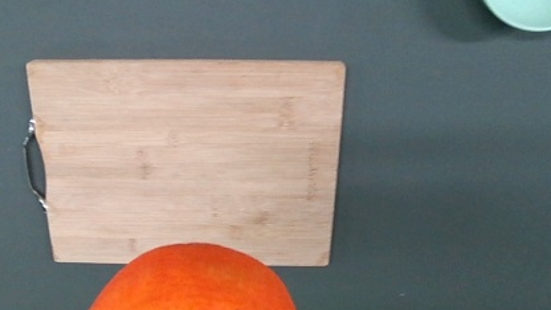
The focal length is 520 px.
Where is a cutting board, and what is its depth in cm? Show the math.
Pixel: (164, 153)
Edges: (43, 161), (337, 163)
Size in pixels = √((337 − 43)² + (163 − 161)²) = 294 px
Physical size ≈ 32.8 cm
Depth = focal length × physical size / size in pixels = 520 × 32.8 / 294 = 58.0 cm
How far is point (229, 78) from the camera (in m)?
0.534
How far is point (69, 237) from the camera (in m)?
0.610
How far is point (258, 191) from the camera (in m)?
0.581
